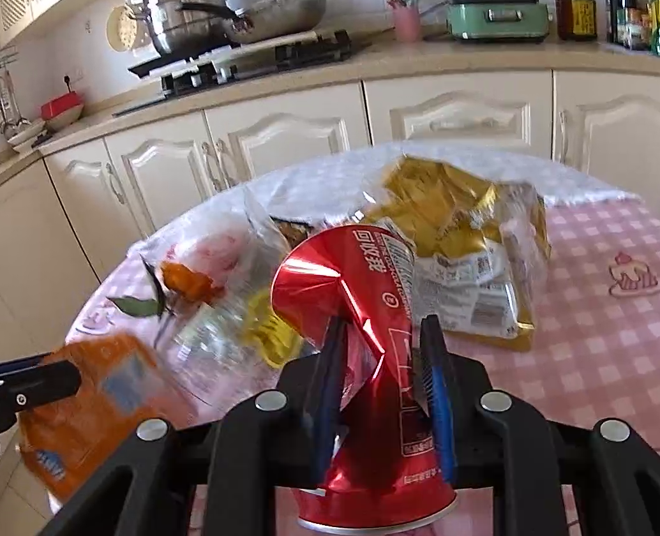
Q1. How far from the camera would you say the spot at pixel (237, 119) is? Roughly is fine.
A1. 88 cm

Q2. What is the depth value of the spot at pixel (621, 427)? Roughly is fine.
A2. 6 cm

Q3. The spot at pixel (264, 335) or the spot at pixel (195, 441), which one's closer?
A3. The spot at pixel (195, 441)

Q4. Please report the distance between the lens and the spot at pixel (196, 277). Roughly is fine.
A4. 30 cm

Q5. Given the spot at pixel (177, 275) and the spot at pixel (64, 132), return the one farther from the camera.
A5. The spot at pixel (64, 132)

